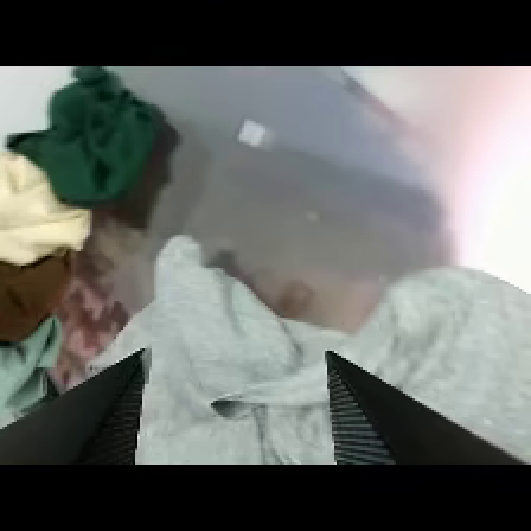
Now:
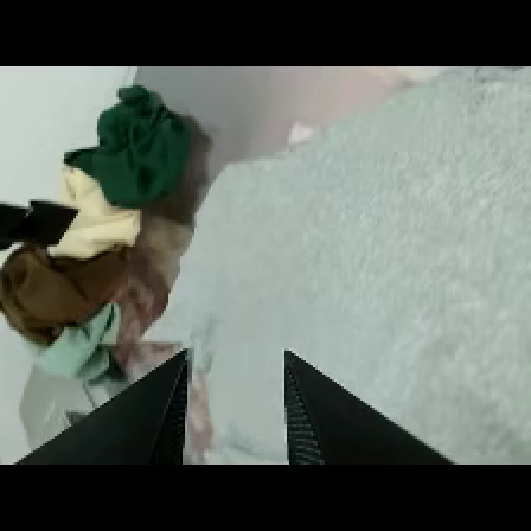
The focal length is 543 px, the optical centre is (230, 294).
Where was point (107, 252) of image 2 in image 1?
[50, 257]
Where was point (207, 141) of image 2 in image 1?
[174, 136]
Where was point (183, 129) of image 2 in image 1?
[149, 120]
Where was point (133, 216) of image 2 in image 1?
[83, 217]
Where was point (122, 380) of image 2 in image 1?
hidden
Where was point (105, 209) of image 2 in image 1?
[51, 207]
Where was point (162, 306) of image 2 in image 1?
[115, 324]
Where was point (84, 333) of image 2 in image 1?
[18, 354]
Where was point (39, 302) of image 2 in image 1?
out of view
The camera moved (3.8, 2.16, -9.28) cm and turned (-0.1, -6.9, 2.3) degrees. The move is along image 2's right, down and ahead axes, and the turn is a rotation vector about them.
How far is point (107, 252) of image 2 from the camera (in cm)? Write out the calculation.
Match in image 1: (50, 257)
Lens distortion: small
With the camera's turn undone = (50, 257) rotated by (0.1, 6.9, -2.3) degrees = (119, 263)
Disparity in x = 119 - 107 = 12 px
Pixels from centre = 119 - 230 = -111 px
Depth = (focal length * move right - pixels from centre * move ahead) / disparity = (543 * 3.8 - (-111) * (-9.28)) / 12 = (2063.4 - 1030.08) / 12 = 1033.32 / 12 = 86.1 cm
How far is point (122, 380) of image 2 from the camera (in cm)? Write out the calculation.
Match in image 1: hidden, so can't triangulate
Depth by eye ~ 81.1 cm
